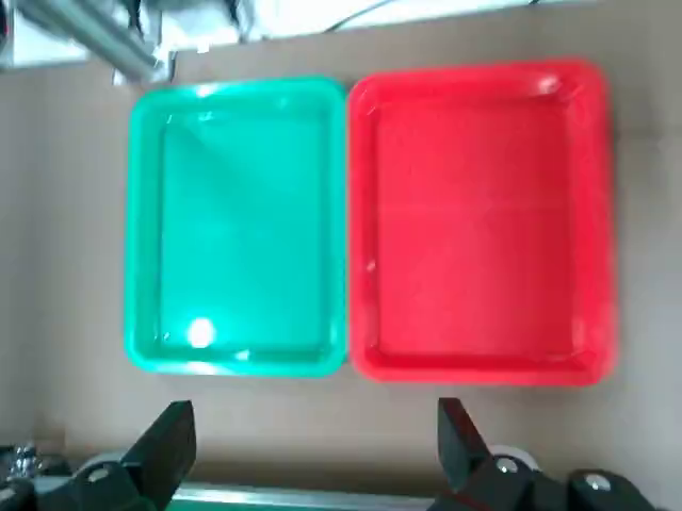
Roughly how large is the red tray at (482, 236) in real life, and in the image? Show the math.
Actual span ≈ 32.7 cm
Edges: (480, 67), (483, 382)
Span in pixels = √((483 - 480)² + (382 - 67)²) = 315 px
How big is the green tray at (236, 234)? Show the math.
Actual span ≈ 33.1 cm
Edges: (233, 83), (236, 373)
Span in pixels = √((236 - 233)² + (373 - 83)²) = 290 px
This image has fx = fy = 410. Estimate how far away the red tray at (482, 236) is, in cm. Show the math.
Distance = focal length × actual span / span in pixels = 410 × 32.7 / 315 = 42.6 cm
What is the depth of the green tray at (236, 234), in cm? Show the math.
Distance = focal length × actual span / span in pixels = 410 × 33.1 / 290 = 46.8 cm
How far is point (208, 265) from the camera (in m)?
0.496
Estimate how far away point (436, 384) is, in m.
0.452
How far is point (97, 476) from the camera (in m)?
0.094
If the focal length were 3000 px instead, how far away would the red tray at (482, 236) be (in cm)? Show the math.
Distance = focal length × actual span / span in pixels = 3000 × 32.7 / 315 = 311.4 cm
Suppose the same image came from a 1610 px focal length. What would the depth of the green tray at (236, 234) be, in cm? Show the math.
Distance = focal length × actual span / span in pixels = 1610 × 33.1 / 290 = 183.8 cm
